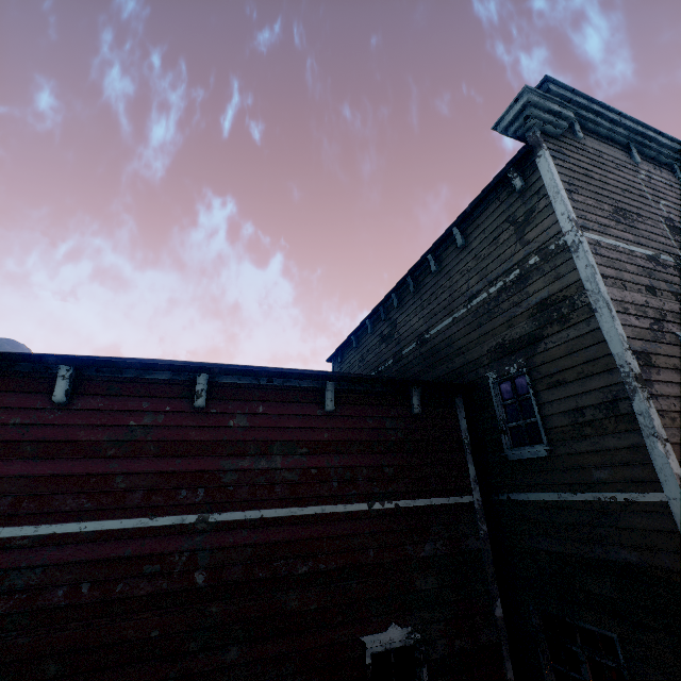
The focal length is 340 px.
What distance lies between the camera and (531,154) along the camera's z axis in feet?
21.7

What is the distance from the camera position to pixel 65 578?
405 cm

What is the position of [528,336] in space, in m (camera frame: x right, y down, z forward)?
(3.48, -0.07, 6.30)

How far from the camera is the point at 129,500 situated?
14.9 feet

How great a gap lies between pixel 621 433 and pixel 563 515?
64.9 inches

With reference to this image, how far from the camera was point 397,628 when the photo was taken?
504cm

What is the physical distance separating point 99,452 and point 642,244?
9656 mm

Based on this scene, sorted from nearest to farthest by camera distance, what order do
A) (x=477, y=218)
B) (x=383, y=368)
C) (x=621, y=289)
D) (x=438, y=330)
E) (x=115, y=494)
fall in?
(x=115, y=494) < (x=621, y=289) < (x=477, y=218) < (x=438, y=330) < (x=383, y=368)

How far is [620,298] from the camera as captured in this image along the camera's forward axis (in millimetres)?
5312

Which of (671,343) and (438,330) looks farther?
(438,330)

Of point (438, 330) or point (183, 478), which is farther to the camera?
point (438, 330)

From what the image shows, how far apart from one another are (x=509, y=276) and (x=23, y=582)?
28.3 ft

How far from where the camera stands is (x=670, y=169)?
339 inches

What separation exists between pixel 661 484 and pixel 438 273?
6.21 m

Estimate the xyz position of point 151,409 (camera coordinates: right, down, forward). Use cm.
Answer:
(-280, 102, 505)

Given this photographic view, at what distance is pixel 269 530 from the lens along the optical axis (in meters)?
4.98

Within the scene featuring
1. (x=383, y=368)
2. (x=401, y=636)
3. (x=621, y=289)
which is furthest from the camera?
(x=383, y=368)

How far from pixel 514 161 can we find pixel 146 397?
7.89 meters

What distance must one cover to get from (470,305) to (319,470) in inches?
196

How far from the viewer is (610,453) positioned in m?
4.84

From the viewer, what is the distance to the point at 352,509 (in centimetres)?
550

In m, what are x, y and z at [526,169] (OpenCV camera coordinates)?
(3.67, -3.38, 6.73)

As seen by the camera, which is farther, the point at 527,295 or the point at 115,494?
the point at 527,295
